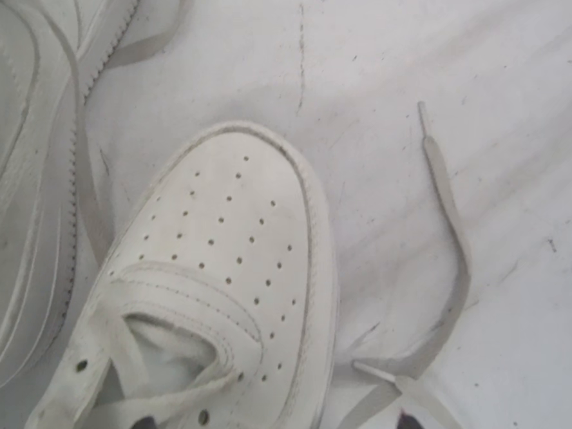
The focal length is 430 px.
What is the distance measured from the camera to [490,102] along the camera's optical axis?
0.718 ft

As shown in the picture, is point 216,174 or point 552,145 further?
point 552,145

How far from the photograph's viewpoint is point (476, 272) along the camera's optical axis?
202mm

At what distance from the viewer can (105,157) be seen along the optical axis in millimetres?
216

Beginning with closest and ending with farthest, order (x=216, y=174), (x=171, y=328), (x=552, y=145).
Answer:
(x=171, y=328), (x=216, y=174), (x=552, y=145)

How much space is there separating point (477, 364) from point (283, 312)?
0.096 m

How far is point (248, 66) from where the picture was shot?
0.225m

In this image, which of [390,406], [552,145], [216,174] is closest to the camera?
[216,174]

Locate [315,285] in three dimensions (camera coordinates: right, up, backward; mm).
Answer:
(11, -25, -169)

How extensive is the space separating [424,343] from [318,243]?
0.068m

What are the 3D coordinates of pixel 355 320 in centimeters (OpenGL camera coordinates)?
(3.1, -4.4, -19.8)

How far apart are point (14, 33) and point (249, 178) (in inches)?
3.70

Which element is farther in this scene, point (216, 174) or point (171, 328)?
point (216, 174)

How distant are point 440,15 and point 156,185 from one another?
0.171 metres

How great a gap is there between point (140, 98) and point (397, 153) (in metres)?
0.134

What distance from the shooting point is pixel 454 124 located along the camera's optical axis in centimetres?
21.7

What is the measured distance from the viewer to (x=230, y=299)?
147 millimetres

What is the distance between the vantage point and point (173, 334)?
0.137m

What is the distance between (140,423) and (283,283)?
3.04 inches

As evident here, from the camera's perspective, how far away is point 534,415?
0.189 meters

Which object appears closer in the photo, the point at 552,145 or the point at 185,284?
the point at 185,284

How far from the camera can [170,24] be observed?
9.12 inches

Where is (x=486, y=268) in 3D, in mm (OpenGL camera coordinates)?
(92, -23, -202)
